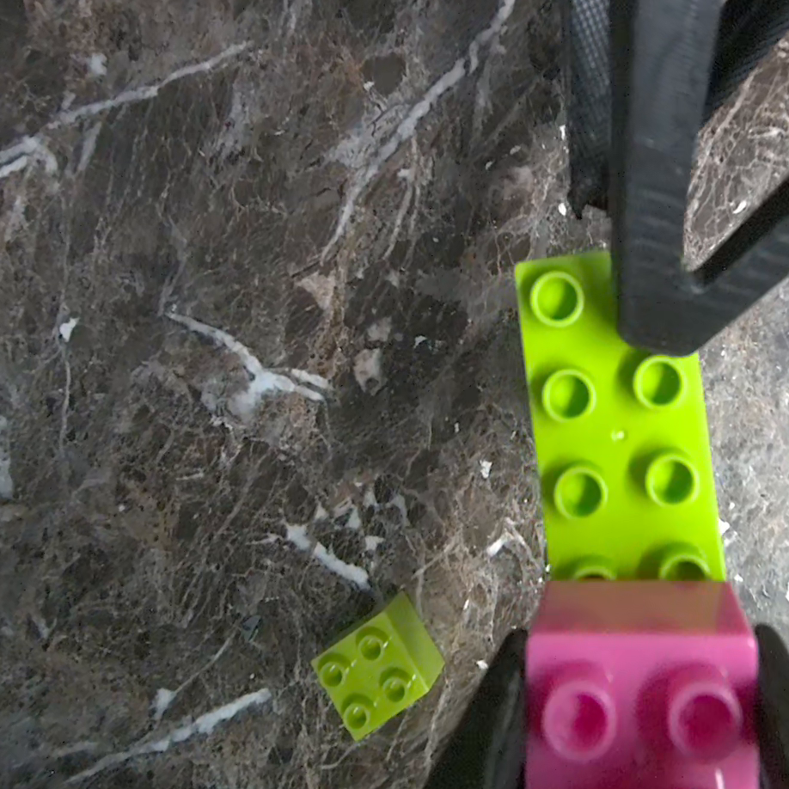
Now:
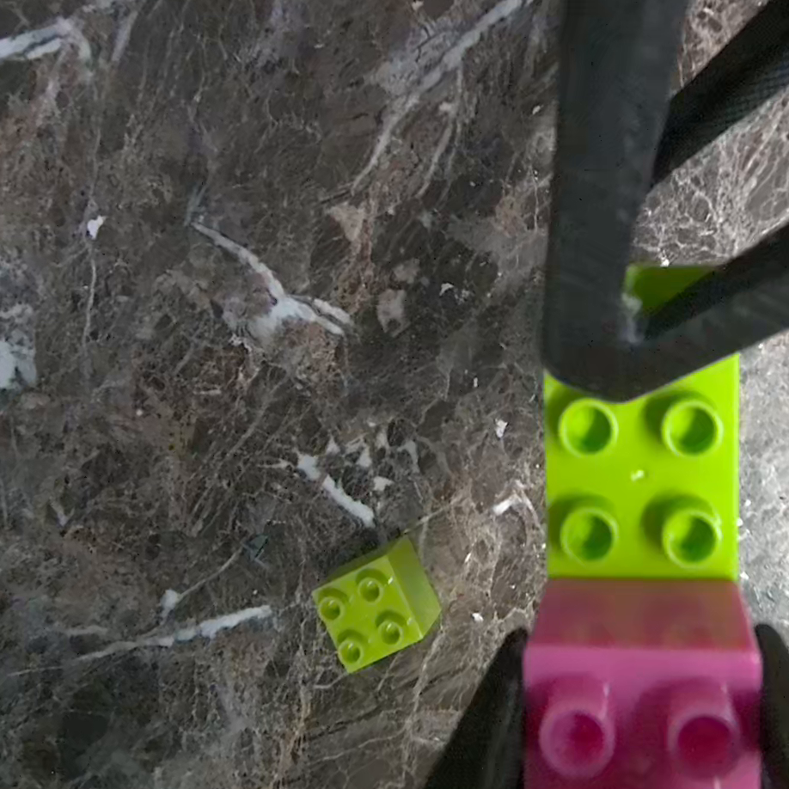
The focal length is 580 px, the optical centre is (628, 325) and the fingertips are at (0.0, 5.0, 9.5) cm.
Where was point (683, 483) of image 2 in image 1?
[660, 433]
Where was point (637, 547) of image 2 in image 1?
[625, 498]
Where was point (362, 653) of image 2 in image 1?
[368, 717]
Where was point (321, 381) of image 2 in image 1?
[305, 448]
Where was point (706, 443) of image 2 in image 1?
[674, 394]
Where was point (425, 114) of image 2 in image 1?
[384, 182]
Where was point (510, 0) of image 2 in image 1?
[454, 71]
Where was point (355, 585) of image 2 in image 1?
[356, 646]
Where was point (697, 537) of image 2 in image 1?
[679, 482]
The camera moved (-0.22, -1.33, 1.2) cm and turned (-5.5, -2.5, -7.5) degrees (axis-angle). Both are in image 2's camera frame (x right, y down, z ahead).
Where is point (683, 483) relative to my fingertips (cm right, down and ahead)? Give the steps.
In image 1: (660, 433)
Lens distortion: small
Corrected for the turn = (660, 433) rotated by (5.5, 2.5, 7.5) degrees = (674, 381)
Shift in y = 381 - 483 = -102 px
Pixels from centre = 381 - 325 = 56 px
Depth = (focal length * move down - pixels from centre * move ahead) / shift = (580 * (-1.33) - 56 * 1.2) / (-102) = (-771.4 - 67.2) / (-102) = -838.6 / (-102) = 8.2 cm
Right of the camera = (x - centre x) * depth / focal length = (683 - 628) * 8.2 / 580 = 0.8 cm
Down from the camera = (y - centre y) * depth / focal length = (483 - 325) * 8.2 / 580 = 2.2 cm
Offset = (right, down, depth) - fingertips = (0.8, 2.2, 8.2) - (0.0, 5.0, 9.5) = (0.8, -2.8, -1.3) cm
Would closing now pinch that exact spot? no
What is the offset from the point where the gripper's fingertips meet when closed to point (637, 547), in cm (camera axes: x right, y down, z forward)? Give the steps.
In image 1: (625, 498)
Lens distortion: small
Corrected for the turn = (625, 498) rotated by (5.5, 2.5, 7.5) degrees = (632, 439)
Shift in y = 439 - 547 = -108 px
Pixels from centre = 439 - 325 = 114 px
Depth = (focal length * move down - pixels from centre * move ahead) / shift = (580 * (-1.33) - 114 * 1.2) / (-108) = (-771.4 - 136.8) / (-108) = -908.2 / (-108) = 8.4 cm
Right of the camera ≈ 0.1 cm
Down from the camera ≈ 3.0 cm
Offset = (right, down, depth) - fingertips = (0.1, 3.0, 8.4) - (0.0, 5.0, 9.5) = (0.1, -2.0, -1.1) cm
Would closing now pinch that exact spot? no
